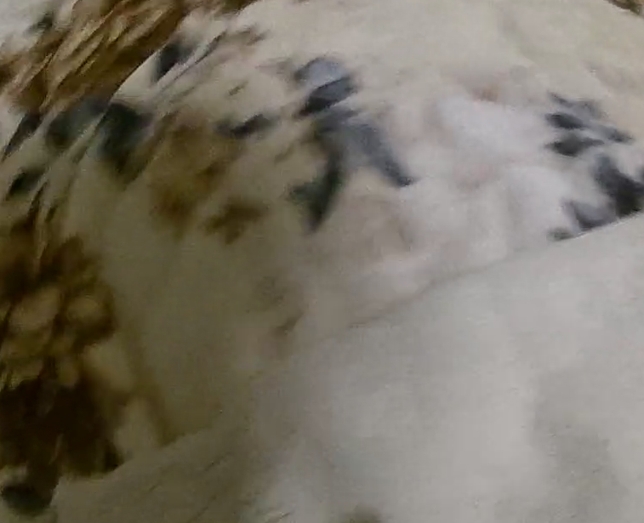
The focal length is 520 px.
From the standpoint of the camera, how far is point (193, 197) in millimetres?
243

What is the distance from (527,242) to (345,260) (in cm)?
7.7

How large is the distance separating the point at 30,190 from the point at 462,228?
239 mm

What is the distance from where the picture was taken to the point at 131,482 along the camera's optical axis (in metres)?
0.193

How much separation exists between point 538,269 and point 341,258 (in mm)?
80

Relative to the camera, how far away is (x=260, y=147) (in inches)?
9.78

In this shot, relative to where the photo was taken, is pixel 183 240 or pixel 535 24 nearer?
pixel 183 240

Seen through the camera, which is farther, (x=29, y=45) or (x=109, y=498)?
(x=29, y=45)

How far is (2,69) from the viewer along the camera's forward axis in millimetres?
344

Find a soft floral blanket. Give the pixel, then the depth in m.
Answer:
(228,93), 0.271 m

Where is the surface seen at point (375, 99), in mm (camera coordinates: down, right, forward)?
(-83, 28, 255)

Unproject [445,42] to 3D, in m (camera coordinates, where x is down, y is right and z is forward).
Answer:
(-0.128, 0.071, 0.275)

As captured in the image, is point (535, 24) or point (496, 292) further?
point (535, 24)

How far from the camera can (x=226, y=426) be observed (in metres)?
0.192

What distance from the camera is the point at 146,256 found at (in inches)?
9.31

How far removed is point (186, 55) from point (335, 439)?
0.239 metres

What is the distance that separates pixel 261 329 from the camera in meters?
0.207

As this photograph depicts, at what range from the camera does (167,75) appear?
11.38 inches
